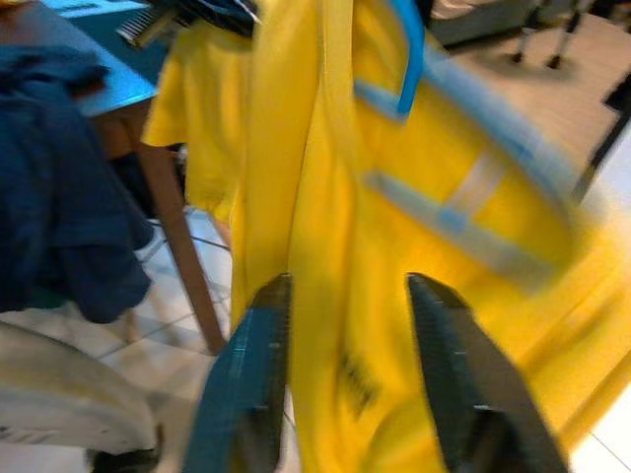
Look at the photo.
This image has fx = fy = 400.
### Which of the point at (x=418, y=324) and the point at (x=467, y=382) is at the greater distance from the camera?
point at (x=418, y=324)

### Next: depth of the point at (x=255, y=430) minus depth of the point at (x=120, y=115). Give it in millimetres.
-461

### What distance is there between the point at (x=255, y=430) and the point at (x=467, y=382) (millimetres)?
39

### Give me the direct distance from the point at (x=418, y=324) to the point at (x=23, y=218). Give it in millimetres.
508

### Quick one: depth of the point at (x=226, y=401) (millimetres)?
70

